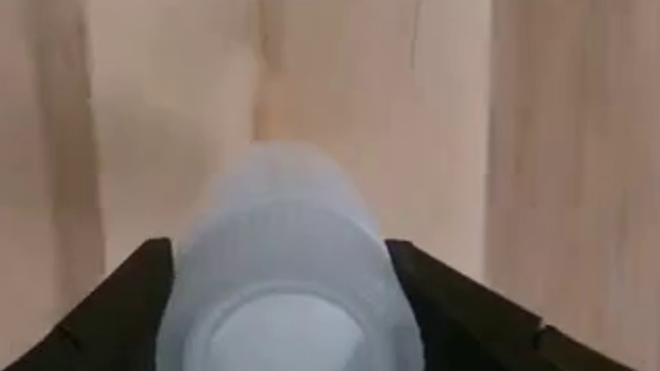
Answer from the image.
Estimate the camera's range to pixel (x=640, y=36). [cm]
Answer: About 15 centimeters.
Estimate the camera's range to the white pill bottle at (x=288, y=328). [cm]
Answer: About 8 centimeters.
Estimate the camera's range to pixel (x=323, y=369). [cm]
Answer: About 9 centimeters.
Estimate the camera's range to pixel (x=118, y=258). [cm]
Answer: About 16 centimeters.
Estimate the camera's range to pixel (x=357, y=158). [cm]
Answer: About 16 centimeters.
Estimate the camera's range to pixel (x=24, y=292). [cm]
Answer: About 16 centimeters.
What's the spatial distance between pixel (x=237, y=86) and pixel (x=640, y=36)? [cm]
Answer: About 9 centimeters.
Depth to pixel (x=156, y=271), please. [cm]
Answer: About 9 centimeters.
